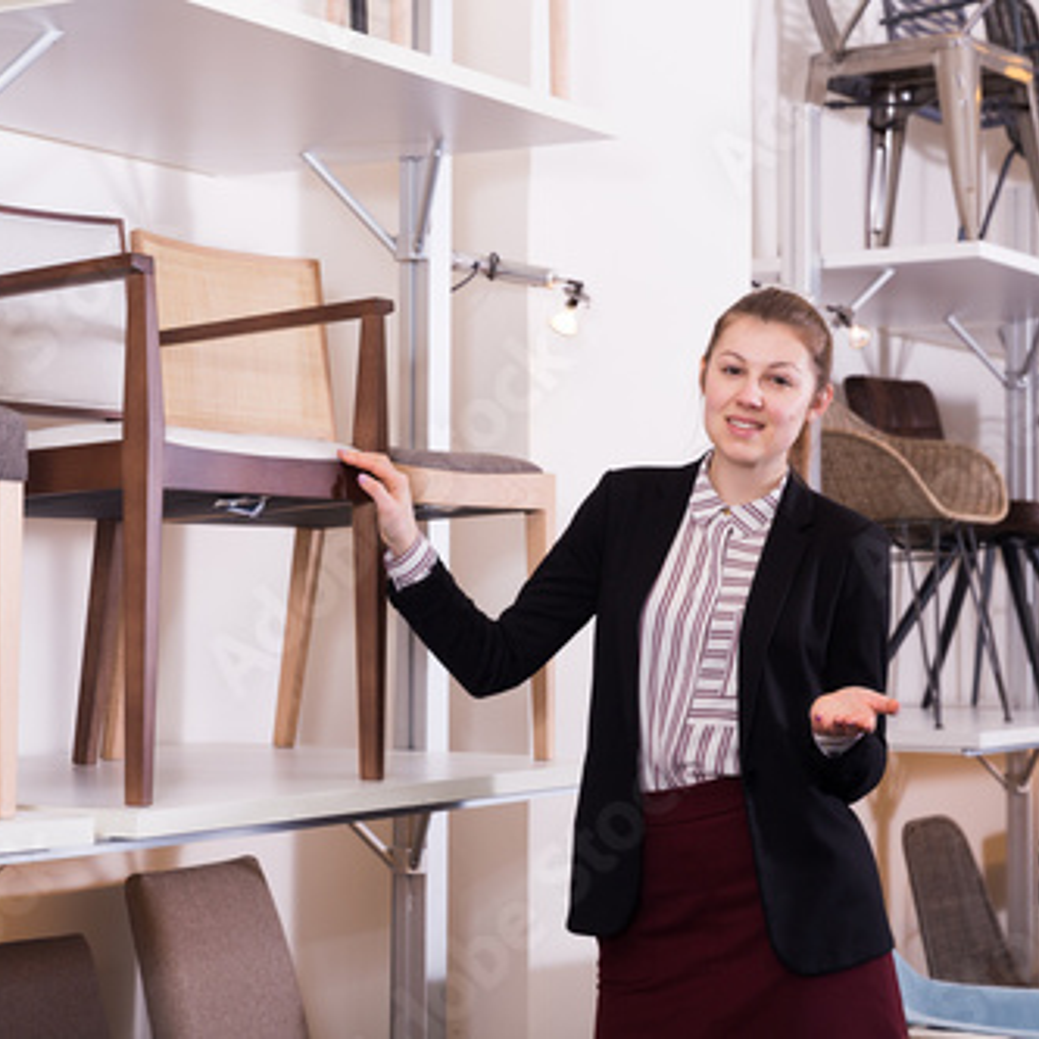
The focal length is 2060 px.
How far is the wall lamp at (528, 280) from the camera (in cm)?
371.1
